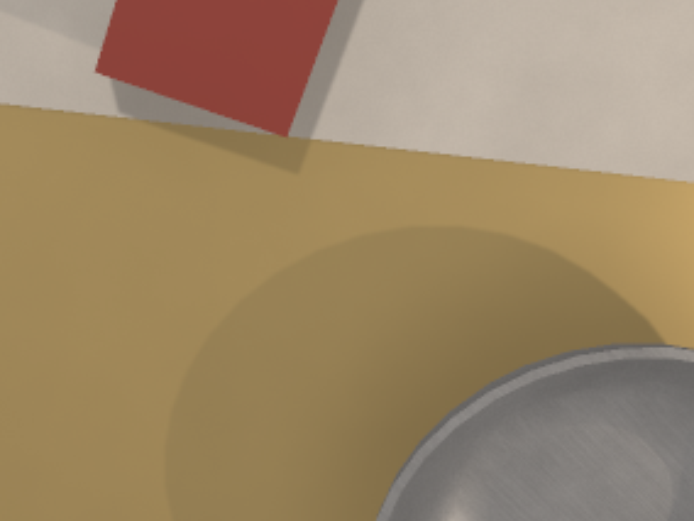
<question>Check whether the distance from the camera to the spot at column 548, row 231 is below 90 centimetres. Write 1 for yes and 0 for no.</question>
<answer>1</answer>
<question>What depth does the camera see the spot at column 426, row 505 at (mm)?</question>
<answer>About 385 millimetres from the camera.</answer>
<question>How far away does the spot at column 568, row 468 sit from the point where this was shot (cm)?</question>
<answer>It's 39.6 centimetres away.</answer>
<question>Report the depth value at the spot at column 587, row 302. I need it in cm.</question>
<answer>It's roughly 38.2 centimetres from the lens.</answer>
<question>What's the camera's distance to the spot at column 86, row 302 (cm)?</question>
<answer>Close to 36.7 centimetres.</answer>
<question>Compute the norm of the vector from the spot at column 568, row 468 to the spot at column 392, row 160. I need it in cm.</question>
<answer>They're about 11.3 centimetres apart.</answer>
